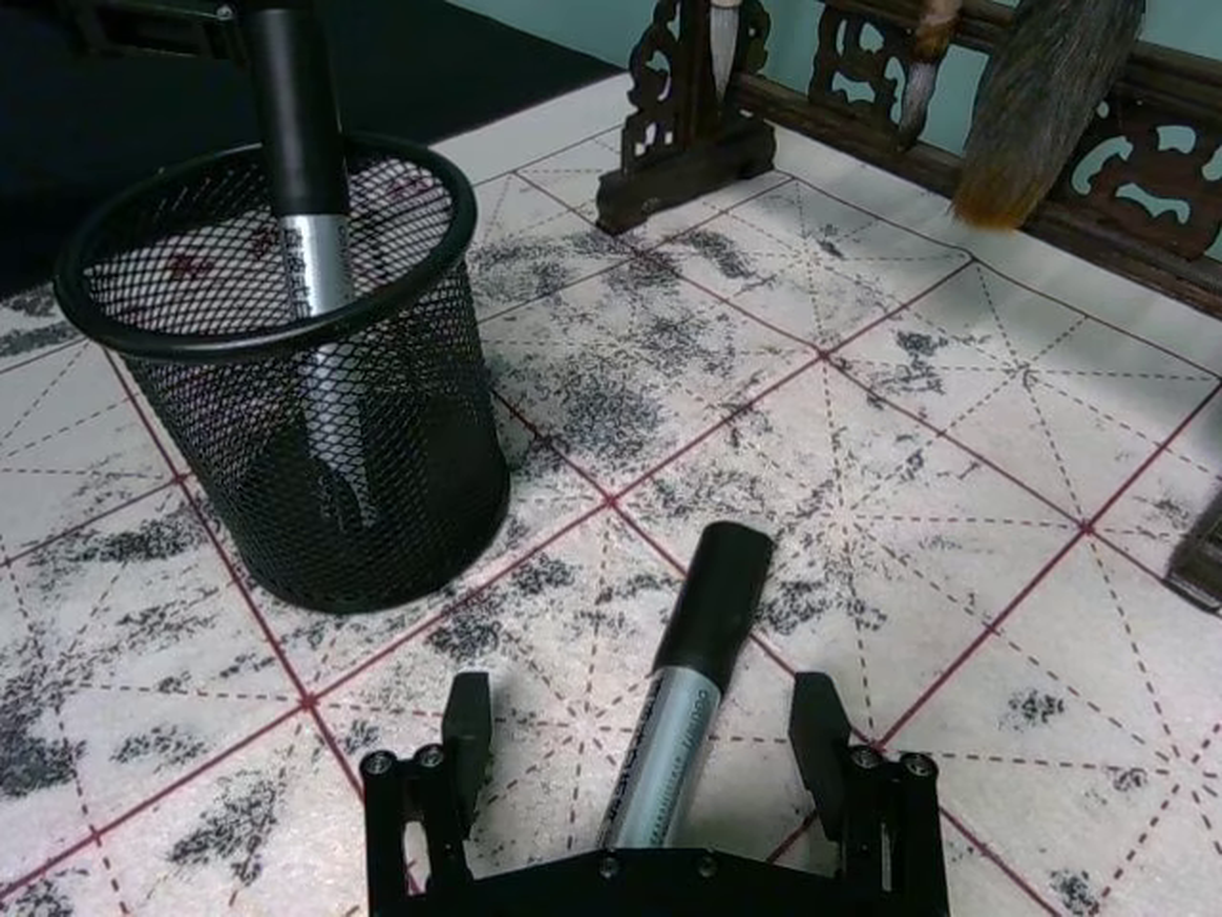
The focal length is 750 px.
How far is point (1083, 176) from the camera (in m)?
0.23
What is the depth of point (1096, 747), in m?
0.18
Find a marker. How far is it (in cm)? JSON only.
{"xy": [718, 597], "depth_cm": 19.1}
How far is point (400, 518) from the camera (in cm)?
19.1
